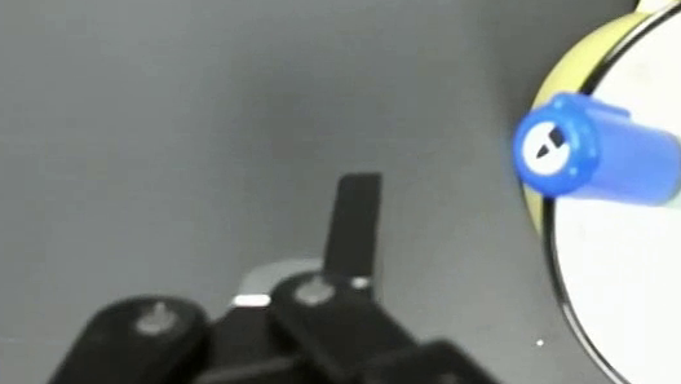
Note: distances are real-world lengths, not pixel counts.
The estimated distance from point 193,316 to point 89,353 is 0.5 inches.
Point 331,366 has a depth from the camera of 4.2 inches.
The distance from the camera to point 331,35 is 10.8 inches.
